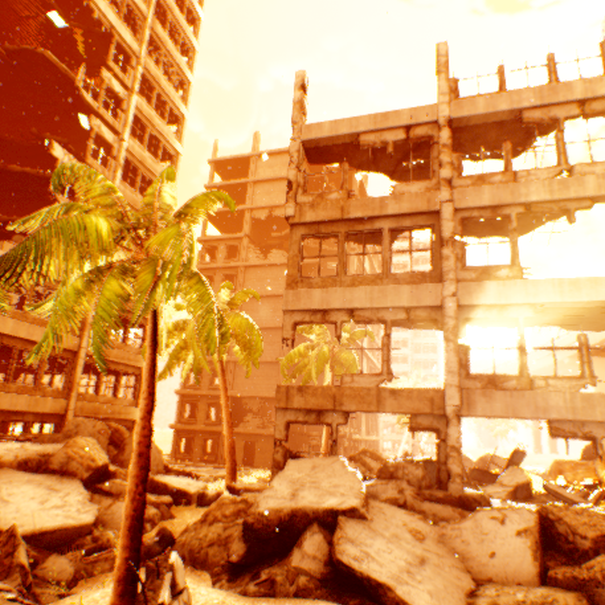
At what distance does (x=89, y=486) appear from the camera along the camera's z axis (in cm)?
1324

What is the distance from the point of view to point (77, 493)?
39.1ft

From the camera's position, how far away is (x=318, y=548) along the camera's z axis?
7713 mm

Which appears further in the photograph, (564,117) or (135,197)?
(135,197)

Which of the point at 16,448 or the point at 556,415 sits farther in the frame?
the point at 16,448

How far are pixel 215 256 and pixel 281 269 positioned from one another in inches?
385

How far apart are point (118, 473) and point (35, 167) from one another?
75.7 ft

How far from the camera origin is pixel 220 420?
1477 inches

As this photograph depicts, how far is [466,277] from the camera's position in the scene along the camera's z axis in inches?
472

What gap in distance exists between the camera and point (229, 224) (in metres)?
46.8

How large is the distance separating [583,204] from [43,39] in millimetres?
30050

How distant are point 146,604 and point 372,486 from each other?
706 centimetres

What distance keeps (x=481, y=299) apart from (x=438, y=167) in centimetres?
453

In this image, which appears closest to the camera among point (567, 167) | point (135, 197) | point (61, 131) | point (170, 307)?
point (170, 307)

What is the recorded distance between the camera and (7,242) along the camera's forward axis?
17876mm

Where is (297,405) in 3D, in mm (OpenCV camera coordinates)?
(-140, 3020, 12248)

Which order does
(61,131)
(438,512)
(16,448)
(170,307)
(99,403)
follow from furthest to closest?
(61,131)
(99,403)
(16,448)
(170,307)
(438,512)

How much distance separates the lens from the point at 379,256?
2357 inches

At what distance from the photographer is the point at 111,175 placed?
23.9 meters

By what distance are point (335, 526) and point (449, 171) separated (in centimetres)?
1039

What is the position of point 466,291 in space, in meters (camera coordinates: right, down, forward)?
(4.61, -0.29, 11.76)

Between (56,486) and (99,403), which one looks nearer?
(56,486)

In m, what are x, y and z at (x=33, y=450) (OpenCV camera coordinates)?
(-8.54, 4.74, 13.54)
